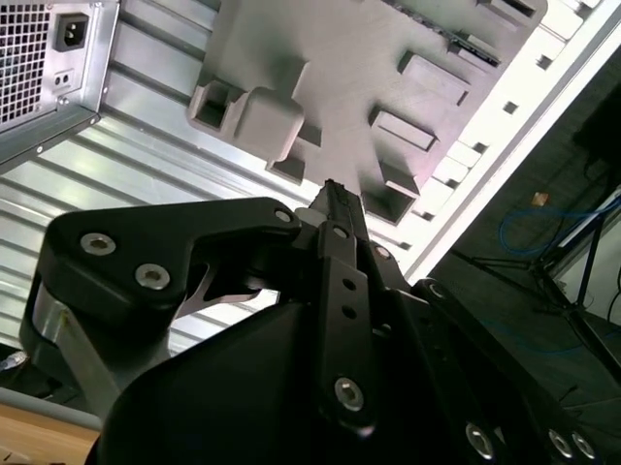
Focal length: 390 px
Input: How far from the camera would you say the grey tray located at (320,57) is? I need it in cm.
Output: 29.9 cm
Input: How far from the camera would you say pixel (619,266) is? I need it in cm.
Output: 122.4 cm
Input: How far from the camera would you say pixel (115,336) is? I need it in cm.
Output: 7.4 cm
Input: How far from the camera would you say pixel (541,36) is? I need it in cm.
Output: 29.1 cm
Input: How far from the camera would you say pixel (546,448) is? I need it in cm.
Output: 7.6 cm
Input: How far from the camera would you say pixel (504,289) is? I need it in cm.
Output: 144.3 cm
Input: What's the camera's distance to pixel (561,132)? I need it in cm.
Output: 112.8 cm
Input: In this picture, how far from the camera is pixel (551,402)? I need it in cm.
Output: 9.0 cm
